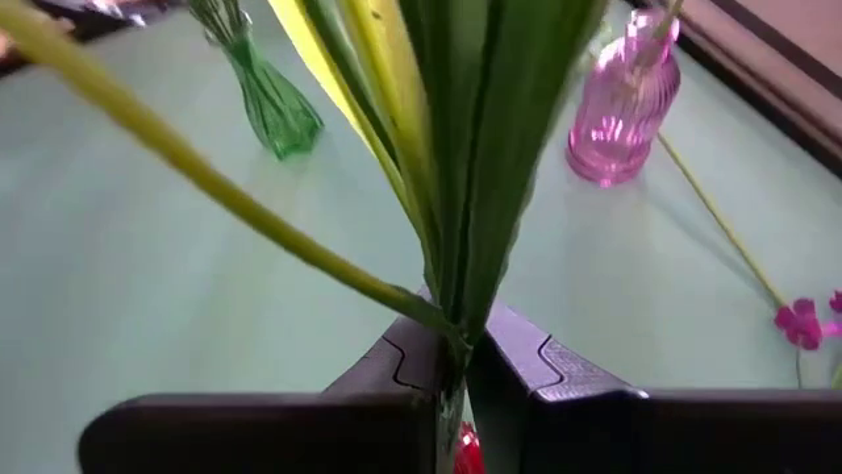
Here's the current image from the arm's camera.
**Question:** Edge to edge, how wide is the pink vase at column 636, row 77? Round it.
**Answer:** I'd put it at 0.06m.

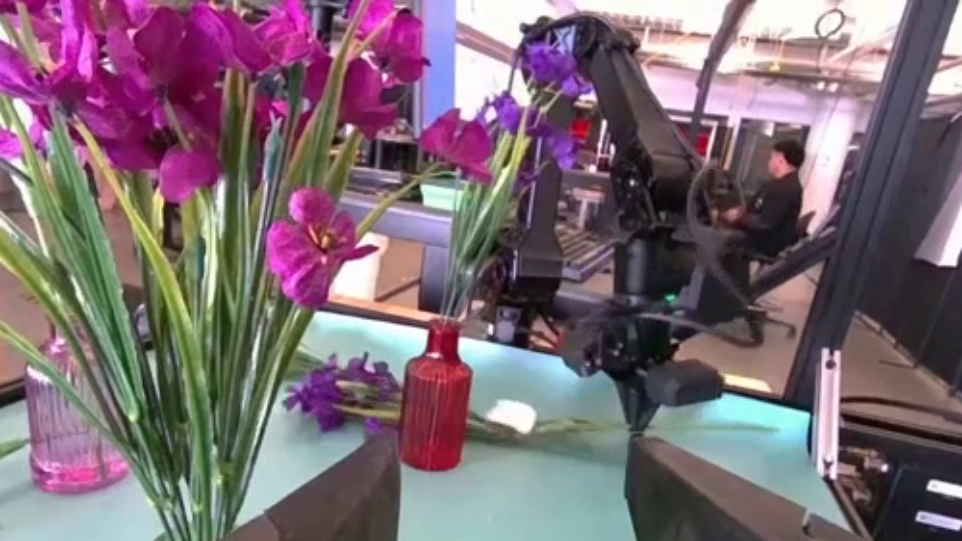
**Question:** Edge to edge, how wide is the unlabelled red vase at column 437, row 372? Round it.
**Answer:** I'd put it at 0.05m.

